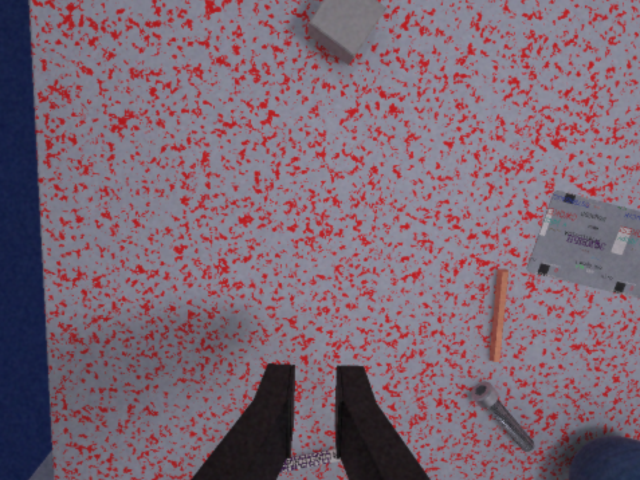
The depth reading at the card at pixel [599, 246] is 28 centimeters.
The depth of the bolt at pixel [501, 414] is 29 centimeters.
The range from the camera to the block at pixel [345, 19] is 22 centimeters.
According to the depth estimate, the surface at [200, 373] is 29 centimeters from the camera.
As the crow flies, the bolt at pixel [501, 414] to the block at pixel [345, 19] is 26 centimeters.
